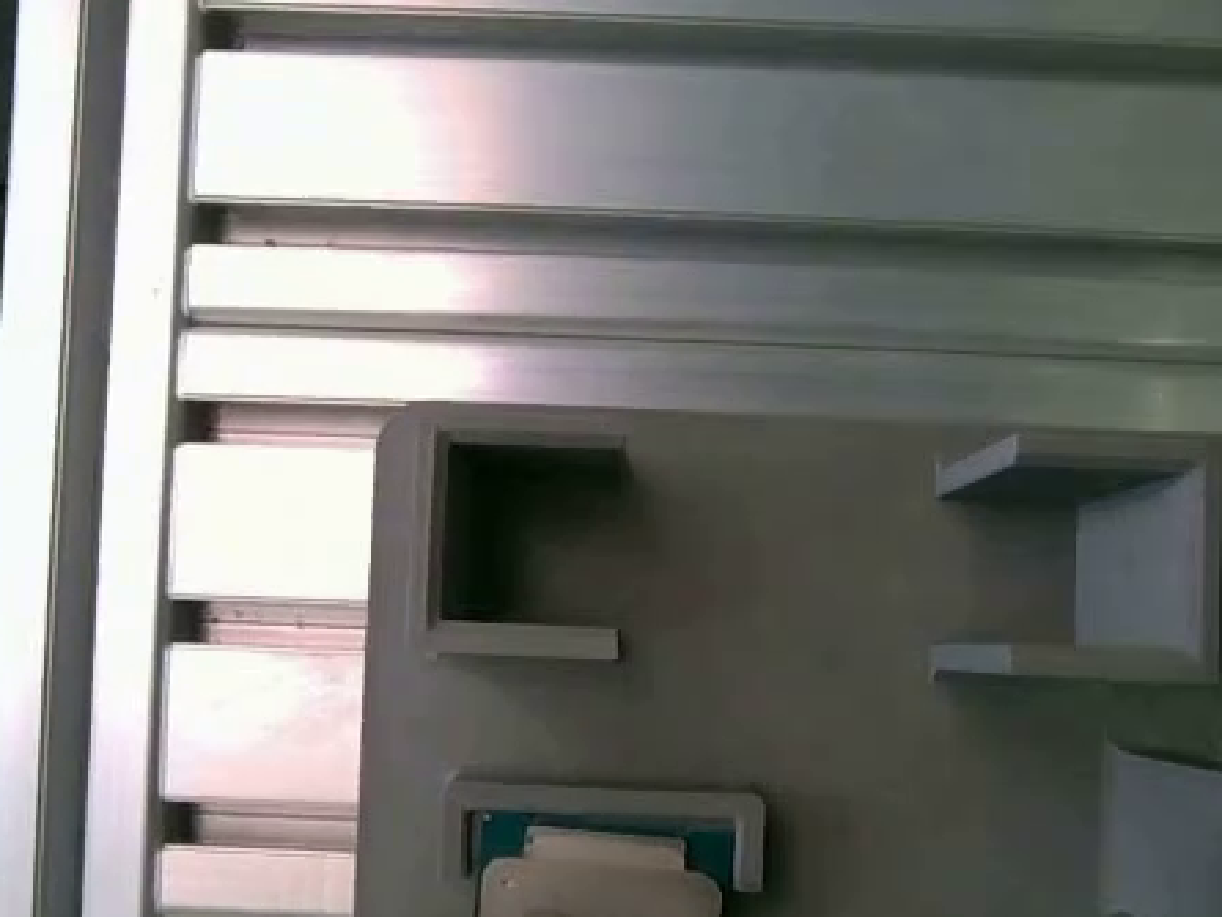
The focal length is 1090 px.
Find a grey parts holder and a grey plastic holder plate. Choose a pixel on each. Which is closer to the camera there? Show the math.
Grey parts holder: at (1143, 495), depth ≈ 18.4 cm
Grey plastic holder plate: at (775, 569), depth ≈ 20.8 cm
Depths: 18.4 < 20.8
Closer to the camera: grey parts holder
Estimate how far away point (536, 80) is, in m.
0.219
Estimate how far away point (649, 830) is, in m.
0.197
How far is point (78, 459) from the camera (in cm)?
21.9
